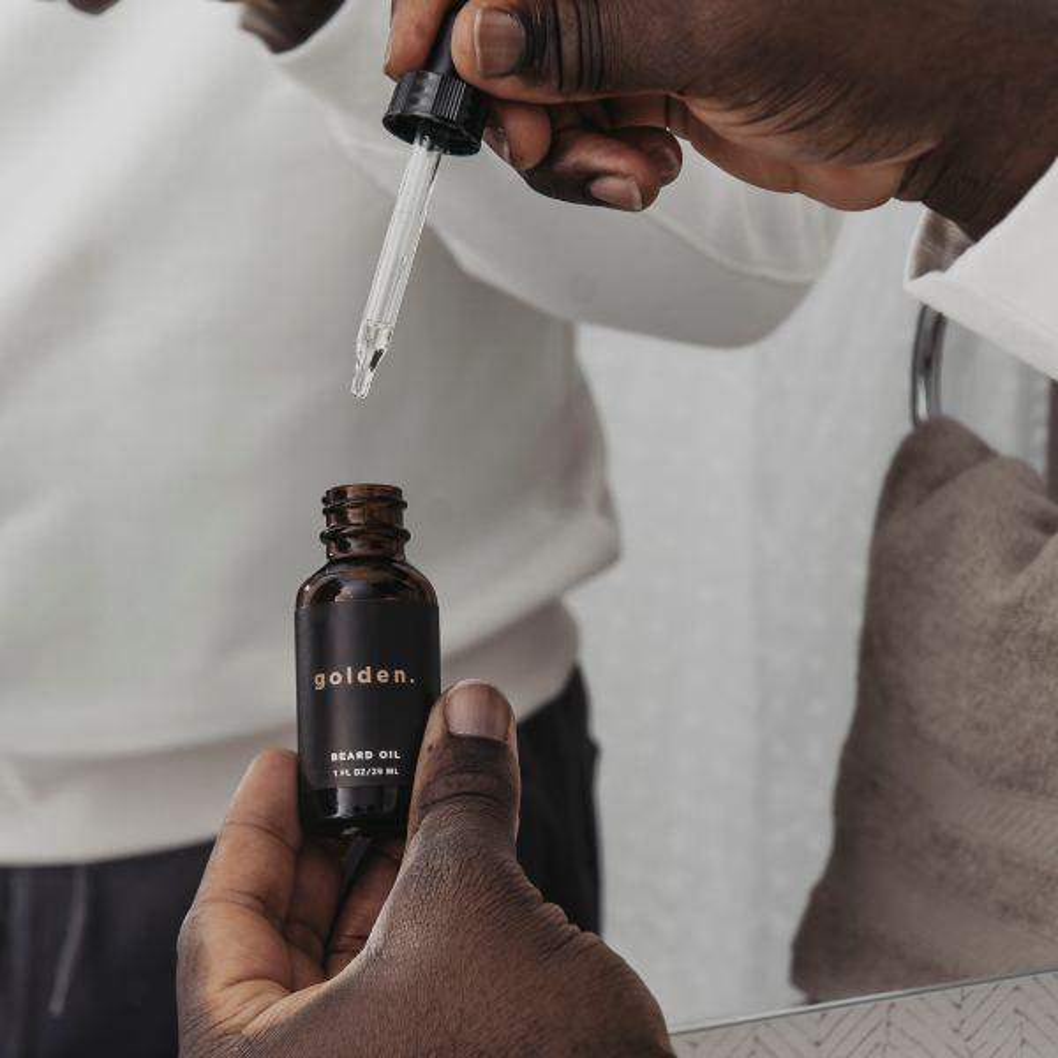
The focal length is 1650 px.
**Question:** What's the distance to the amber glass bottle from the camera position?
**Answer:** 368mm

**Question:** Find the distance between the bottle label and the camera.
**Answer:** 368mm

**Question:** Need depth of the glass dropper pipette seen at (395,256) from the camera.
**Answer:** 361mm

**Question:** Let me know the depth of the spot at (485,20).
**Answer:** 323mm

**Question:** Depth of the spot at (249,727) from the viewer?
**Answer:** 501mm

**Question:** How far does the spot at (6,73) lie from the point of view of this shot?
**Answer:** 492mm

